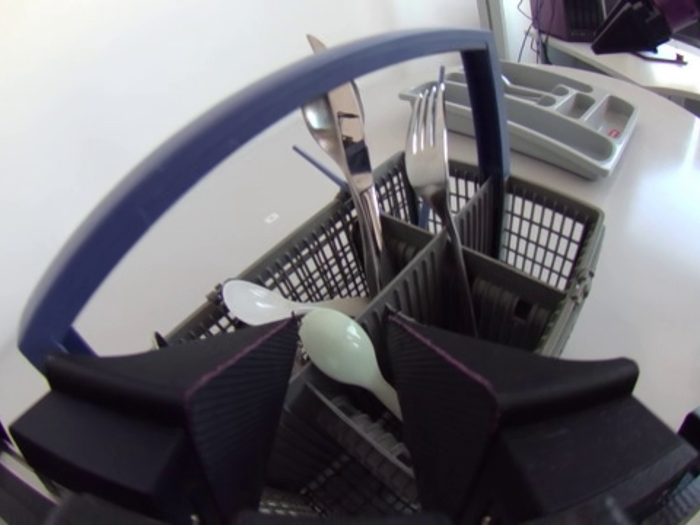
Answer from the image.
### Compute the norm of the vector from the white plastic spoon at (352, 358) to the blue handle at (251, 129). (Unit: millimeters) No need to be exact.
95

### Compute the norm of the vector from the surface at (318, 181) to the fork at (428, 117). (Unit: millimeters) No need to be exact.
329

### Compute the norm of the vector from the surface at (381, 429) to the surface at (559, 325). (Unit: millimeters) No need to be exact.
87

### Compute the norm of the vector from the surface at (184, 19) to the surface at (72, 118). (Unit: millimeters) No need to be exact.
274

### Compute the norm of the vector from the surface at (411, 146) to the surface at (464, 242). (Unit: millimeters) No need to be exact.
64

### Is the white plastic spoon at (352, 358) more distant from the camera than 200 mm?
No

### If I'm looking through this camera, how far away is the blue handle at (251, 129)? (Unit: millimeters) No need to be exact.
69

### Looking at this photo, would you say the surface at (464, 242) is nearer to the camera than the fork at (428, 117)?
No

